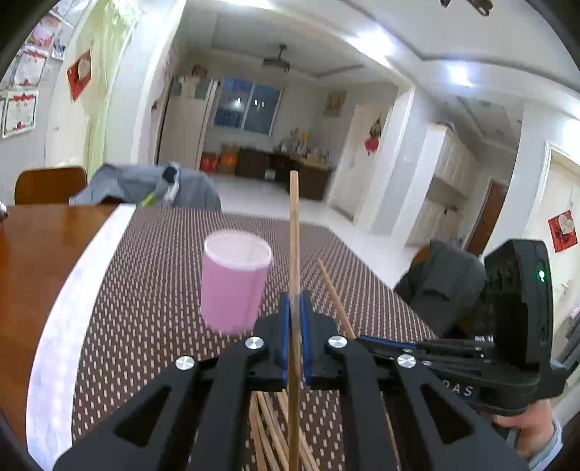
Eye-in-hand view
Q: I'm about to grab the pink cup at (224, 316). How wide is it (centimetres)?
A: I'd estimate 6.9 centimetres.
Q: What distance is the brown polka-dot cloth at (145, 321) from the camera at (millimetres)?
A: 214 millimetres.
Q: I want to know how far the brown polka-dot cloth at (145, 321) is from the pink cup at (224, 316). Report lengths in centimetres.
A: Straight line: 10.2 centimetres.
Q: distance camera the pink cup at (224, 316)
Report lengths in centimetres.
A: Approximately 23.5 centimetres.
